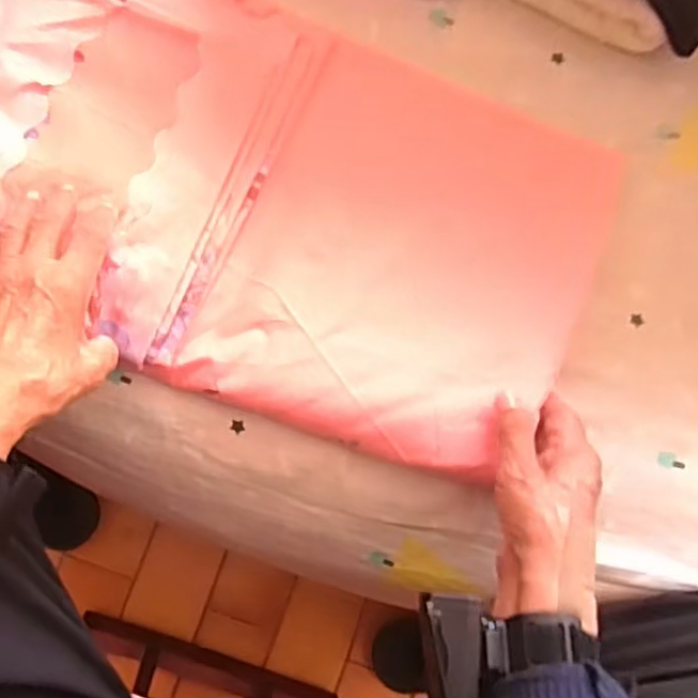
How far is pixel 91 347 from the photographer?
45.3 centimetres

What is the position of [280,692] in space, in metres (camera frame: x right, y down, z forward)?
(-0.078, 0.388, 0.846)

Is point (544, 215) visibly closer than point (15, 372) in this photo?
No

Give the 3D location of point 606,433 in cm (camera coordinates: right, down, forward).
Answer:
(18.5, 6.5, 61.4)

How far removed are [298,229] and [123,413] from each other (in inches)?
7.15

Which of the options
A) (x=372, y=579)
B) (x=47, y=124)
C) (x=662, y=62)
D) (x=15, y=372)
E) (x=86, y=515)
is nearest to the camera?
(x=15, y=372)

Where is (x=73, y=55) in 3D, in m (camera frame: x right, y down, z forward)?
(-0.199, -0.209, 0.550)

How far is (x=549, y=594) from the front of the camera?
0.454 metres

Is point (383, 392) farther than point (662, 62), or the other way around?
point (662, 62)

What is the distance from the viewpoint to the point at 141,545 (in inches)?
34.55

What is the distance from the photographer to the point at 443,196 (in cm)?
60.2

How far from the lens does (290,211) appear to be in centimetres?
57.1

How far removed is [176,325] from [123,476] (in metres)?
0.130

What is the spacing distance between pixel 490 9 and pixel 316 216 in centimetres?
23.2

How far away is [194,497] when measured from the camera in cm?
56.7

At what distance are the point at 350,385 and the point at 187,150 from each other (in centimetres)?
20.5

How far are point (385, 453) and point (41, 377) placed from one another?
240 millimetres

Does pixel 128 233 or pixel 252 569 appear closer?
pixel 128 233

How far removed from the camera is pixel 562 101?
2.204ft

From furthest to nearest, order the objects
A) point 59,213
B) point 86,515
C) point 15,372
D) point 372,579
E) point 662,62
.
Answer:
point 86,515
point 662,62
point 372,579
point 59,213
point 15,372

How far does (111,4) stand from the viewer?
56.7 centimetres

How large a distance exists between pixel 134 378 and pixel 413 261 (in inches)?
8.48

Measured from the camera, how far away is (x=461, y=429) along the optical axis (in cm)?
55.0
